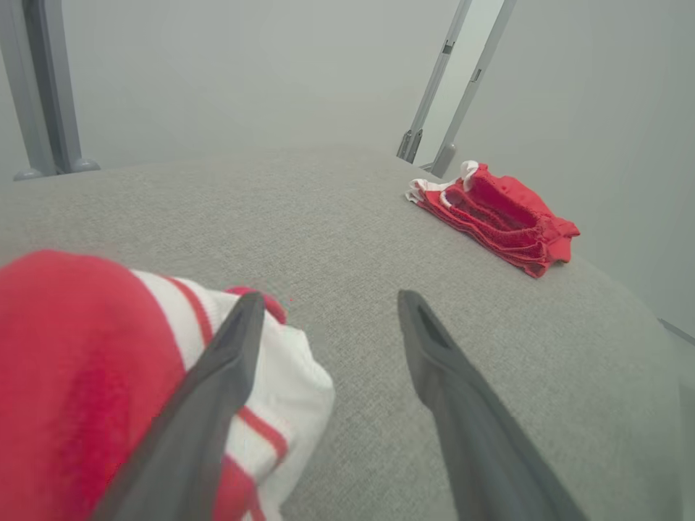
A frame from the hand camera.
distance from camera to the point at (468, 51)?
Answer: approximately 105.0 centimeters
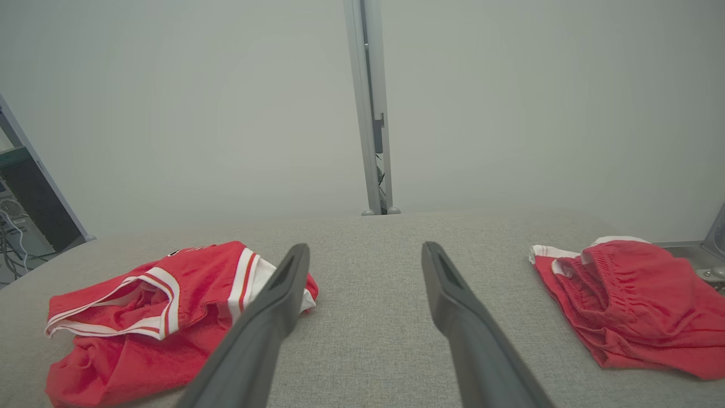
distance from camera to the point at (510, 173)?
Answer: approximately 73.2 centimeters
